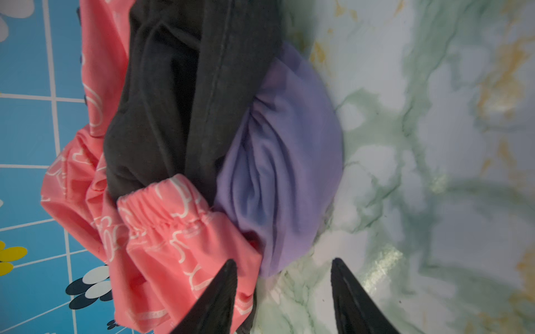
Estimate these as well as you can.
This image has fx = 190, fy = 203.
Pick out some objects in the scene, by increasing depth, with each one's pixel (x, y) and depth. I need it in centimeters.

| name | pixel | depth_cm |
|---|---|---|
| purple cloth | [278, 178] | 12.1 |
| pink patterned cloth | [162, 244] | 13.3 |
| dark gray cloth | [123, 181] | 16.6 |

